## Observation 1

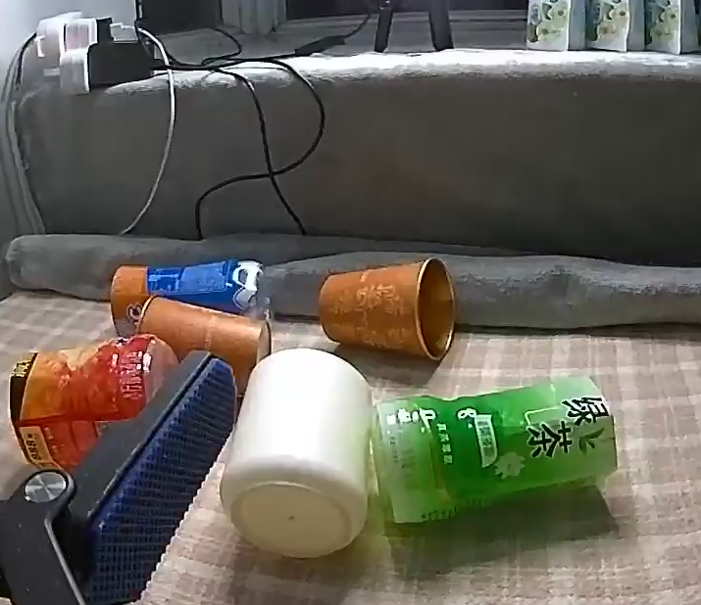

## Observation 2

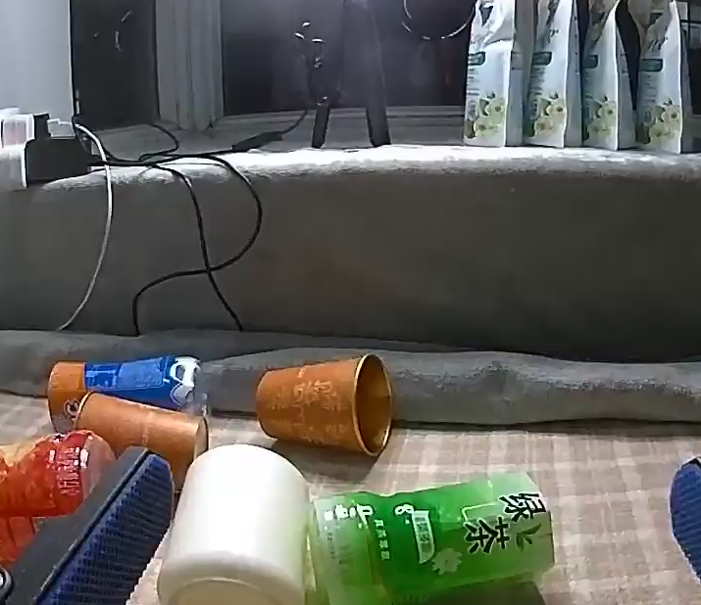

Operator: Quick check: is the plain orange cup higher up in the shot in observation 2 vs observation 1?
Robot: no
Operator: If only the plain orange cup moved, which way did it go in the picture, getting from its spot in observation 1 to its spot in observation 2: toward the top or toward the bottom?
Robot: toward the bottom
